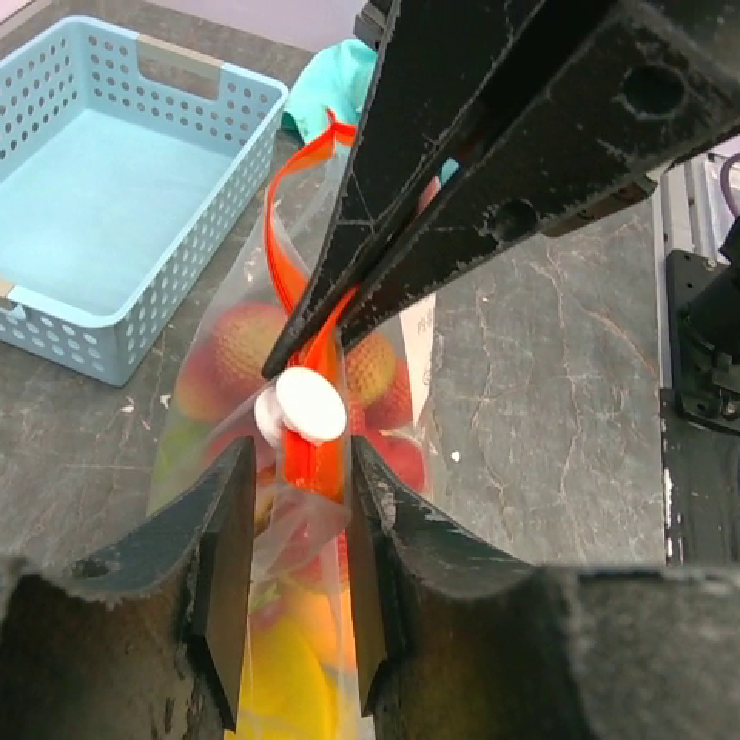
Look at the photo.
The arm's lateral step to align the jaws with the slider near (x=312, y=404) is 0.3 centimeters right.
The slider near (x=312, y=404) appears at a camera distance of 11.3 centimeters.
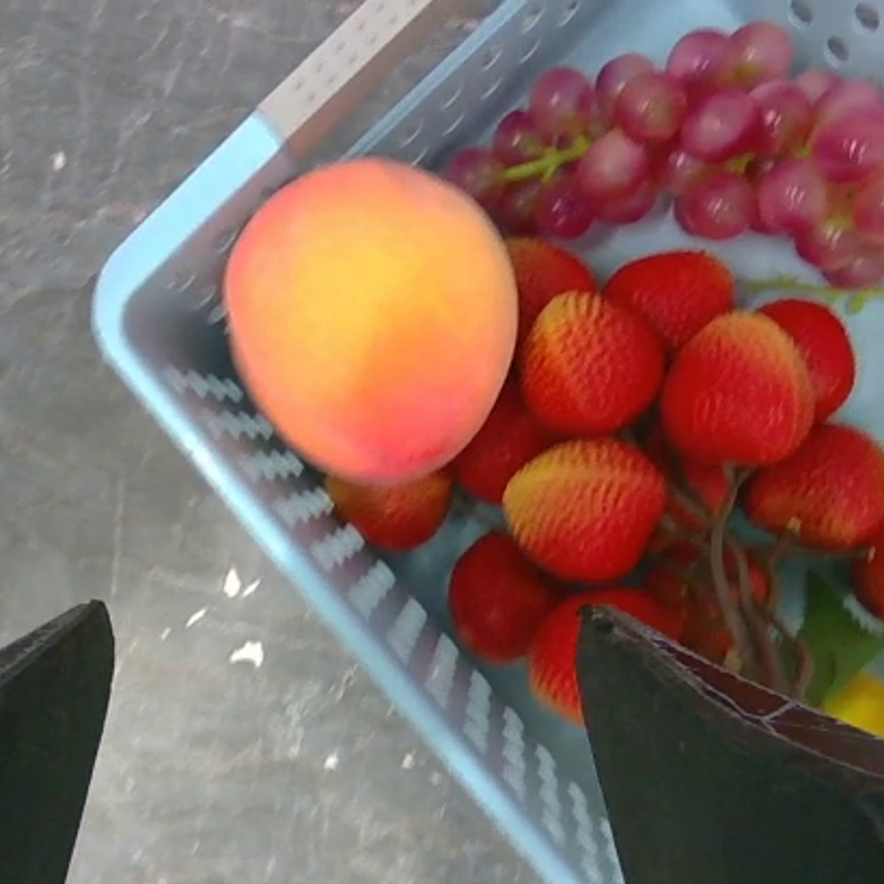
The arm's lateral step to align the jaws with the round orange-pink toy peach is 0.6 centimeters right.
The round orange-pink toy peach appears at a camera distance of 19.0 centimeters.
